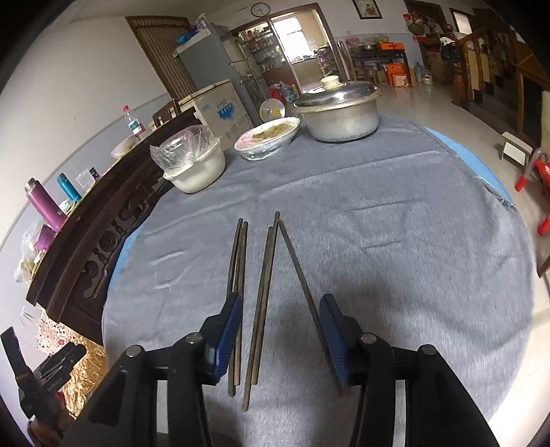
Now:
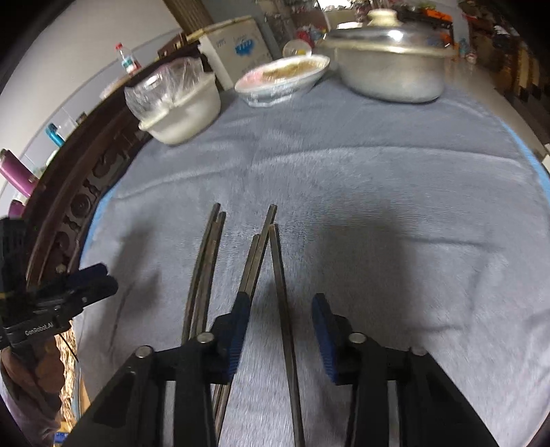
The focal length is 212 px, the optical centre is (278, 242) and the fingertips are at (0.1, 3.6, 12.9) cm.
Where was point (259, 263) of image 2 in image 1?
[274, 239]
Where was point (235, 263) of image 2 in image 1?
[259, 244]
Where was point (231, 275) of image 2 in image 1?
[257, 251]
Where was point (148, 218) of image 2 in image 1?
[183, 239]
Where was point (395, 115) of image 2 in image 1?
[345, 149]
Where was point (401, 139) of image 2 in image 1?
[349, 162]
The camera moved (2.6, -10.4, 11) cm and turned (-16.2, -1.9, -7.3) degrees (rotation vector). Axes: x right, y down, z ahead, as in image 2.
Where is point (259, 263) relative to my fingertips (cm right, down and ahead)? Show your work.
In image 1: (274, 239)
Lens distortion: small
Corrected for the turn = (274, 239) rotated by (16.2, 1.9, 7.3) degrees = (285, 177)
Disparity in y = 177 - 263 = -86 px
Pixels from centre = 177 - 242 = -65 px
Depth = (focal length * move down - pixels from centre * move ahead) / disparity = (212 * (-10.4) - (-65) * 11) / (-86) = (-2204.8 - (-715)) / (-86) = -1489.8 / (-86) = 17.3 cm
Right of the camera = (x - centre x) * depth / focal length = (259 - 278) * 17.3 / 212 = -1.6 cm
Down from the camera = (y - centre y) * depth / focal length = (263 - 242) * 17.3 / 212 = 1.7 cm
Offset = (right, down, depth) - fingertips = (-1.6, 1.7, 17.3) - (0.1, 3.6, 12.9) = (-1.7, -1.9, 4.4) cm
Would the fingertips close on that exact spot? no
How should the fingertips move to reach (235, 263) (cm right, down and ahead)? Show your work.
In image 1: (259, 244)
Lens distortion: small
Corrected for the turn = (259, 244) rotated by (16.2, 1.9, 7.3) degrees = (269, 181)
Disparity in y = 181 - 263 = -82 px
Pixels from centre = 181 - 242 = -61 px
Depth = (focal length * move down - pixels from centre * move ahead) / disparity = (212 * (-10.4) - (-61) * 11) / (-82) = (-2204.8 - (-671)) / (-82) = -1533.8 / (-82) = 18.7 cm
Right of the camera = (x - centre x) * depth / focal length = (235 - 278) * 18.7 / 212 = -3.8 cm
Down from the camera = (y - centre y) * depth / focal length = (263 - 242) * 18.7 / 212 = 1.9 cm
Offset = (right, down, depth) - fingertips = (-3.8, 1.9, 18.7) - (0.1, 3.6, 12.9) = (-3.9, -1.7, 5.8) cm
Would the fingertips close on that exact spot? no
